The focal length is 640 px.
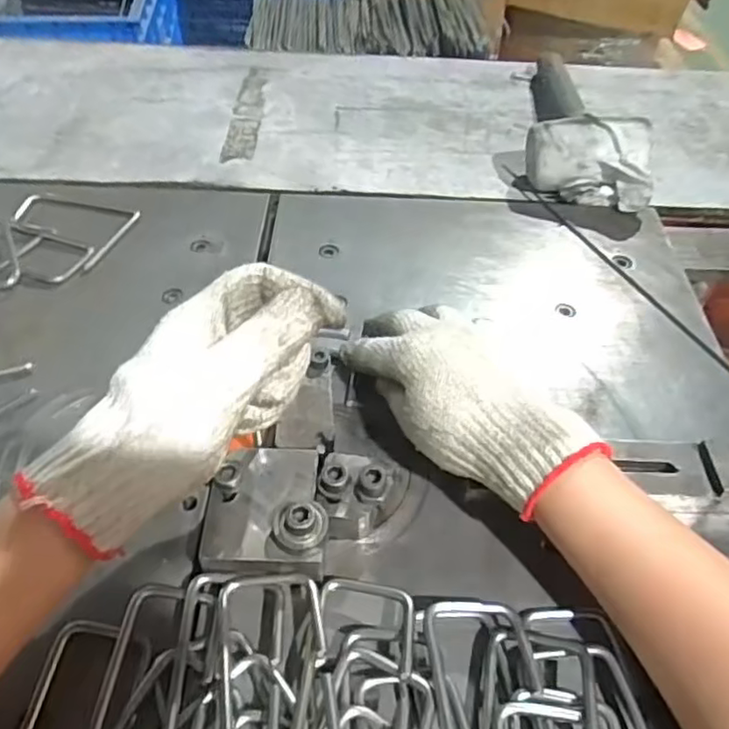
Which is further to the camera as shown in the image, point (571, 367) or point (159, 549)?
point (571, 367)

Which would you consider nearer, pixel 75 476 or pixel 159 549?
pixel 75 476

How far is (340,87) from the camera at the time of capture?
2.506 feet

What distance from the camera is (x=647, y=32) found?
2.30 meters

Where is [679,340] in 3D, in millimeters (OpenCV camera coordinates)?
(238, -18, 487)

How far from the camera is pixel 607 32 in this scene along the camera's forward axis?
2.31 meters

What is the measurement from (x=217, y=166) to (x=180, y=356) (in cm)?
40.2

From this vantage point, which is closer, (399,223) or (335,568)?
(335,568)

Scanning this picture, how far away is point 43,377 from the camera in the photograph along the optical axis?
1.483 feet

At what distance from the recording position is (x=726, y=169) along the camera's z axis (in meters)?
0.69

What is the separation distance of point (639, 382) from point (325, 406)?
0.23 meters

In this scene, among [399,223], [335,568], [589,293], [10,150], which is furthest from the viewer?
[10,150]

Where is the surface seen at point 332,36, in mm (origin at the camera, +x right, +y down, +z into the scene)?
(-78, -804, 1578)

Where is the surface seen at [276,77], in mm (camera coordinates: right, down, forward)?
(-105, -342, 768)

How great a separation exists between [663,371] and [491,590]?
219 millimetres

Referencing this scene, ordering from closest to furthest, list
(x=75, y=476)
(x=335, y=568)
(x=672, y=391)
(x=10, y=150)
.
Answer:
1. (x=75, y=476)
2. (x=335, y=568)
3. (x=672, y=391)
4. (x=10, y=150)

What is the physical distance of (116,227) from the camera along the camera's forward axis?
0.56 metres

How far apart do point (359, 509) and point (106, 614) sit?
0.14 meters

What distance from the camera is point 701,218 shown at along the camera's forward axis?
2.114 feet

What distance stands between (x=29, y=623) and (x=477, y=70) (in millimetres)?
784

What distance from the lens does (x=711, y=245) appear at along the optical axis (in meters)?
0.60

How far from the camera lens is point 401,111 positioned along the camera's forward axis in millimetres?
728

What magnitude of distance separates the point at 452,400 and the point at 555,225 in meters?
0.30
